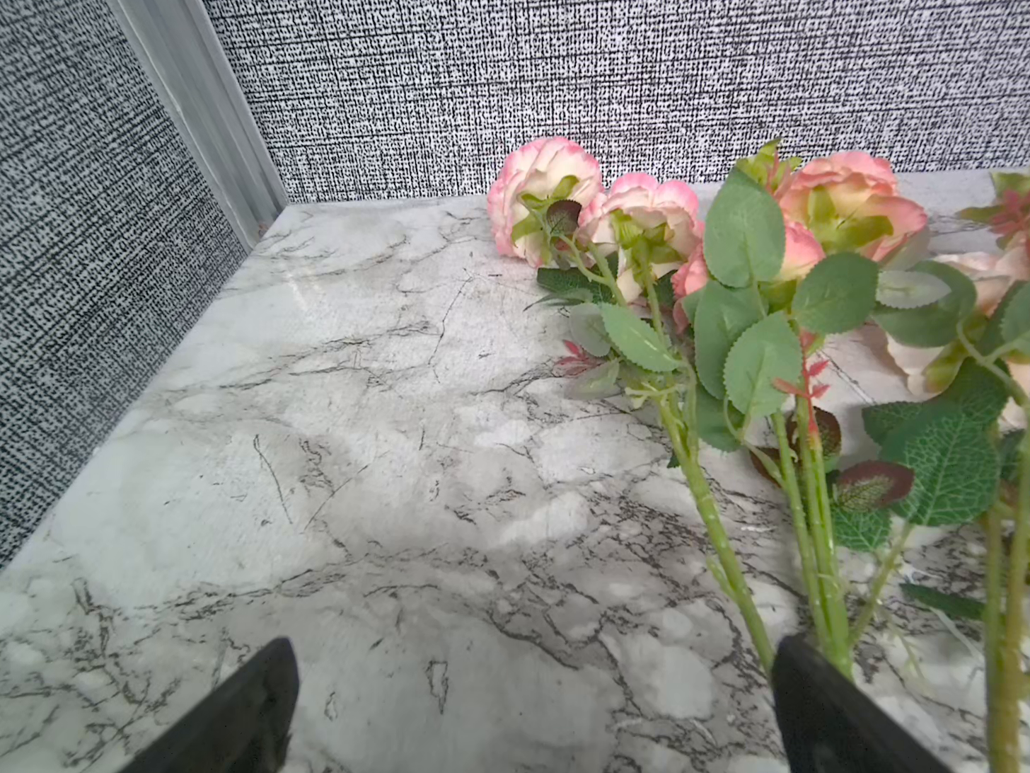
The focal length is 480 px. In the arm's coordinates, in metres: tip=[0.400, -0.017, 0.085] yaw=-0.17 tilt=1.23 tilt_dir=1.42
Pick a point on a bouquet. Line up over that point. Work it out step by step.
Bouquet: at (703, 310)
Where the gripper would land: (542, 739)
Error right in the image ≈ 0.081 m
Error up in the image ≈ 0.146 m
Image right, in the arm's axes = (cos(yaw), sin(yaw)) = (cos(-0.17), sin(-0.17)) = (0.986, -0.169)
Image up, in the arm's axes = (-sin(yaw), cos(yaw)) = (0.169, 0.986)
Move = error right × image right + error up × image up = 0.081 × (0.986, -0.169) + 0.146 × (0.169, 0.986) = (0.105, 0.130) m
New position = tip + move = (0.400, -0.017) + (0.105, 0.130) = (0.505, 0.113) m
Length of the move = √(0.105² + 0.130²) = 0.167 m
Lined up to begin with (within 0.02 m)? 0.167 ≥ 0.02, so no
